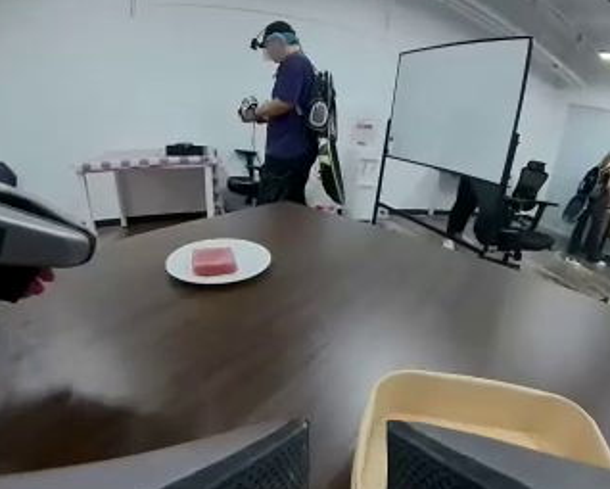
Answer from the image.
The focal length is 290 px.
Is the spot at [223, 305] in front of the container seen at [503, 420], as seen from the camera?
No

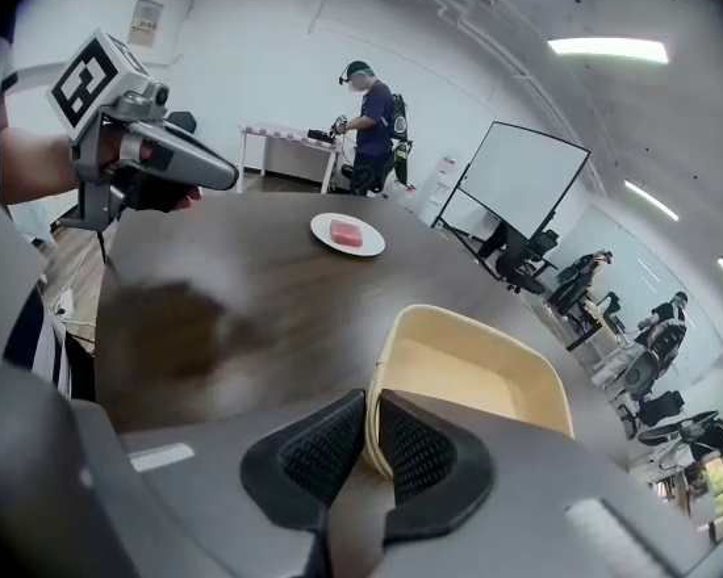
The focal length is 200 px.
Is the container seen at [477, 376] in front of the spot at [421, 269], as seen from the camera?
Yes

